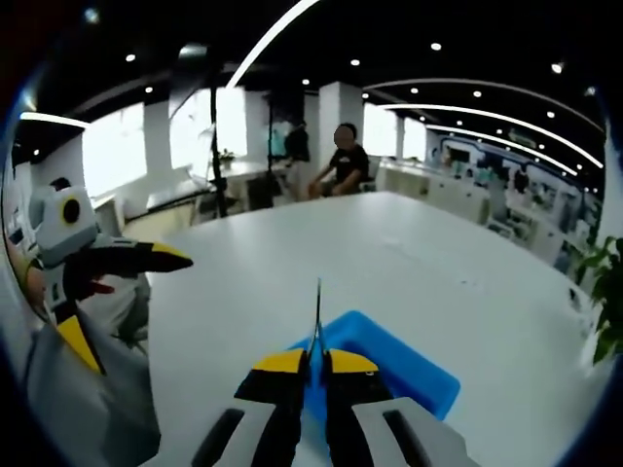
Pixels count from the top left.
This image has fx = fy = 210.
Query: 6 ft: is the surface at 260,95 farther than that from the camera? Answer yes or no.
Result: Yes.
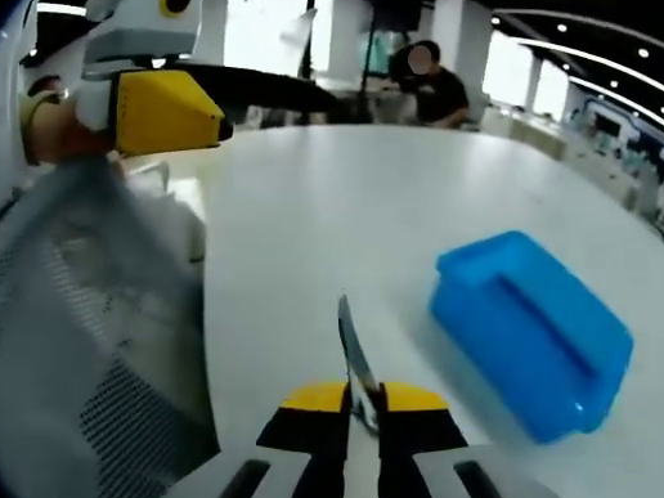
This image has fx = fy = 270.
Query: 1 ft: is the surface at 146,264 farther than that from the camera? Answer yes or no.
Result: No.
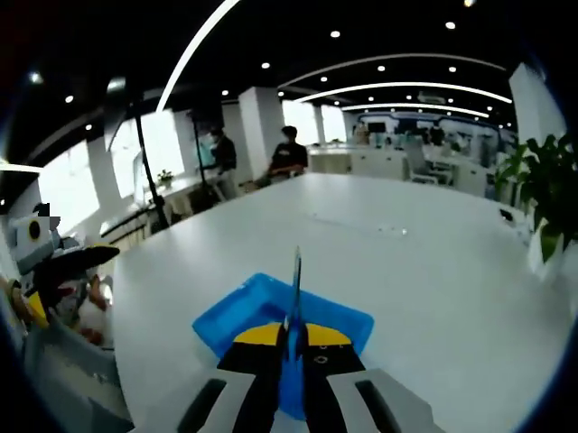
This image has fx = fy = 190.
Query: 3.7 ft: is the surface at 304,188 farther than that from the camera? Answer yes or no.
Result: No.
